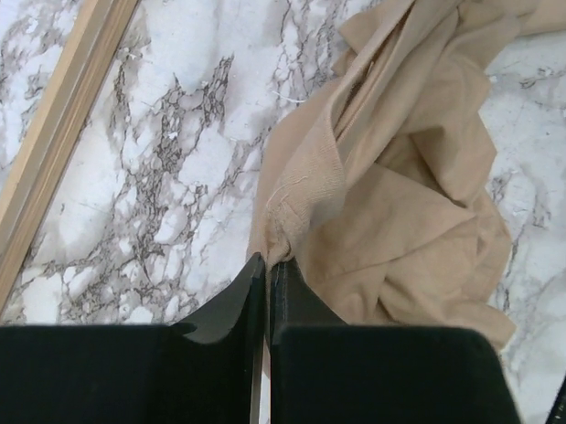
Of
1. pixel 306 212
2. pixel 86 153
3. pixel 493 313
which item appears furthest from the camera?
pixel 86 153

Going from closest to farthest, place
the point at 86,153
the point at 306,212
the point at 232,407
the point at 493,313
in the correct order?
the point at 232,407, the point at 306,212, the point at 493,313, the point at 86,153

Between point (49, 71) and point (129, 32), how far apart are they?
0.286 feet

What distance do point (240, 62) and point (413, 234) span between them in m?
0.217

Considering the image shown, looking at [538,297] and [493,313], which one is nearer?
[493,313]

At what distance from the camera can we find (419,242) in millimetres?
262

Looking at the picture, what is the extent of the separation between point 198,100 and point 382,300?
239mm

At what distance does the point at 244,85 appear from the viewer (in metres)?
0.331

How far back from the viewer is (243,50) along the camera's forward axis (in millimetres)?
332

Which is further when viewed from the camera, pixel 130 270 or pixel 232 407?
pixel 130 270

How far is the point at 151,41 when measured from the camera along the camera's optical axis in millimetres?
341

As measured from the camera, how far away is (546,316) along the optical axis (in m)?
0.298

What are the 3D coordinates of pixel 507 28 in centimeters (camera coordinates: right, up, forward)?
(16.3, 13.4, 25.7)

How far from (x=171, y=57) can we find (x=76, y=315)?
0.853 feet

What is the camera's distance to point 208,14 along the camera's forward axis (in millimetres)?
337

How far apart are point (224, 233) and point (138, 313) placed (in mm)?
110

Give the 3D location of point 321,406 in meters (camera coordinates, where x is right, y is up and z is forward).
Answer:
(0.003, -0.016, 0.029)

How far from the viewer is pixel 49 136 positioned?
1.026 feet

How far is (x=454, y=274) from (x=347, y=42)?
0.708 ft

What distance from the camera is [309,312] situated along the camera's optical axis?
8.4cm

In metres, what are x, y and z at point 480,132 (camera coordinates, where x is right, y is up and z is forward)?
(0.153, 0.062, 0.274)

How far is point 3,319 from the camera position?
13.57 inches

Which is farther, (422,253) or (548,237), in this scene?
(548,237)
